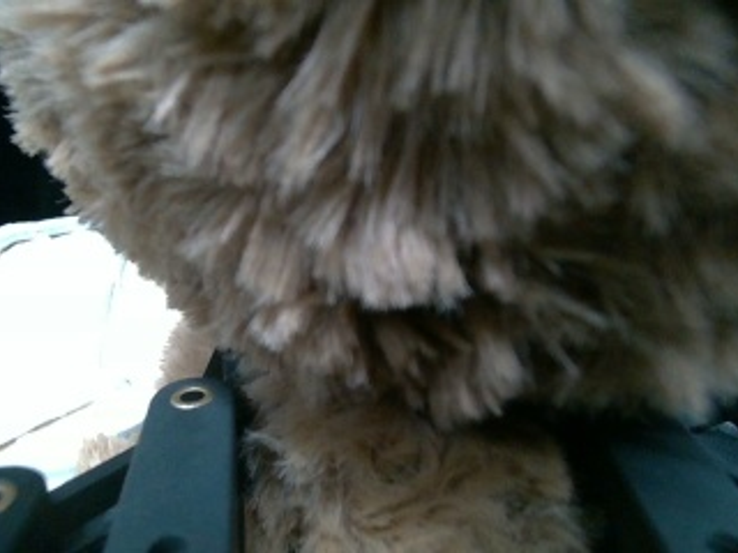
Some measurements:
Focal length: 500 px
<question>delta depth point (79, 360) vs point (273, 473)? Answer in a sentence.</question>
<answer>The range offset of point (79, 360) beyond point (273, 473) is 21.1 cm.</answer>
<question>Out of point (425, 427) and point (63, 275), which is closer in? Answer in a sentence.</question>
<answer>Looking at point (425, 427) and point (63, 275), the camera sits closer to point (425, 427).</answer>
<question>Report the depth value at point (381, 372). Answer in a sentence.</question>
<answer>From the lens, point (381, 372) is about 6.5 cm away.</answer>
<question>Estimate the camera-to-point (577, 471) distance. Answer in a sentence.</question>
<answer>From the lens, point (577, 471) is about 7.0 cm away.</answer>
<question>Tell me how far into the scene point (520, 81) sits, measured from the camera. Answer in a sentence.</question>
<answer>The depth of point (520, 81) is 4.7 cm.</answer>
